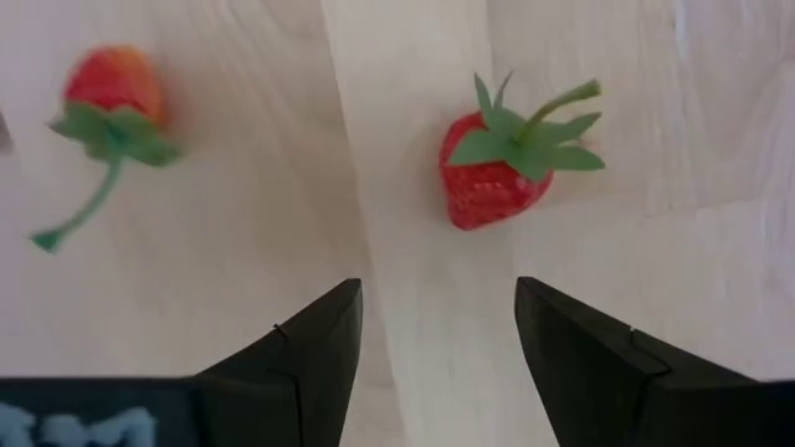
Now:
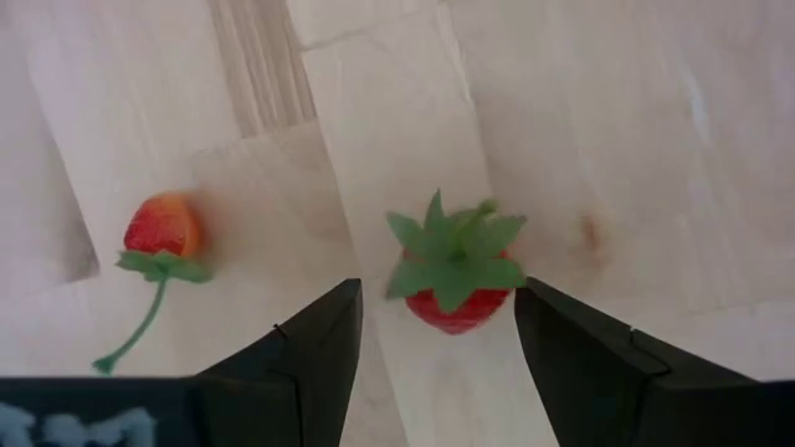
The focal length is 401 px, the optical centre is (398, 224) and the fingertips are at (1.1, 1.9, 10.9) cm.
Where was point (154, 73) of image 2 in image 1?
out of view
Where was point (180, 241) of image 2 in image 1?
[144, 103]
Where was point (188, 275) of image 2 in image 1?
[149, 151]
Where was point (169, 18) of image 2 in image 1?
out of view
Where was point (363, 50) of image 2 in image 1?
out of view
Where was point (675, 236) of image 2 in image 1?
[645, 143]
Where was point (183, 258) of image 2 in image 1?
[150, 122]
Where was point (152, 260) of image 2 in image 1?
[107, 119]
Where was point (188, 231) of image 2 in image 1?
[152, 95]
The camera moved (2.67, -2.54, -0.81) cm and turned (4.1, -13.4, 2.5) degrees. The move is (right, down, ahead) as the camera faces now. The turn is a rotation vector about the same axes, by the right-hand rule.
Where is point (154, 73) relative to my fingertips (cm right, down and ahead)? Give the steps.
Same point in image 1: out of view, so can't triangulate
Depth ≈ 12.9 cm
Right of the camera ≈ -8.0 cm
Down from the camera ≈ -4.9 cm
Offset = (right, down, depth) − fingertips = (-8.0, -4.9, 12.9) − (1.1, 1.9, 10.9) = (-9.1, -6.8, 2.0) cm
Between the fingers? no
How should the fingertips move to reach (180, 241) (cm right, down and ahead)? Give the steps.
Same point in image 1: (144, 103)
Lens distortion: small
With the camera's turn undone = (144, 103) rotated by (-4.1, 13.4, -2.5) degrees = (260, 153)
Shift in y = 153 − 241 = -88 px
Pixels from centre = 153 − 224 = -71 px
Depth = (focal length × move down − pixels from centre × move ahead) / shift = (401 × (-2.54) − (-71) × (-0.81)) / (-88) = (-1018.54 − 57.51) / (-88) = -1076.05 / (-88) = 12.2 cm
Right of the camera = (x − centre x) × depth / focal length = (180 − 398) × 12.2 / 401 = -6.6 cm
Down from the camera = (y − centre y) × depth / focal length = (241 − 224) × 12.2 / 401 = 0.5 cm
Offset = (right, down, depth) − fingertips = (-6.6, 0.5, 12.2) − (1.1, 1.9, 10.9) = (-7.7, -1.4, 1.3) cm
Between the fingers? no
